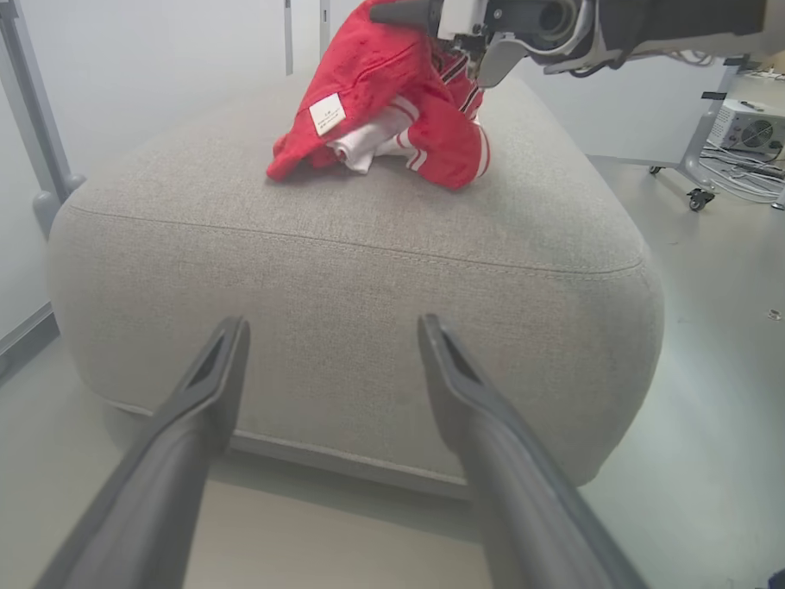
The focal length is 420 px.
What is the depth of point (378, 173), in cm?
35.5
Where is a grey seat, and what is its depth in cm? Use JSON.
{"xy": [350, 253], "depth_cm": 31.4}
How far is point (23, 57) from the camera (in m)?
0.566
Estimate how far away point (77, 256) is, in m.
0.371
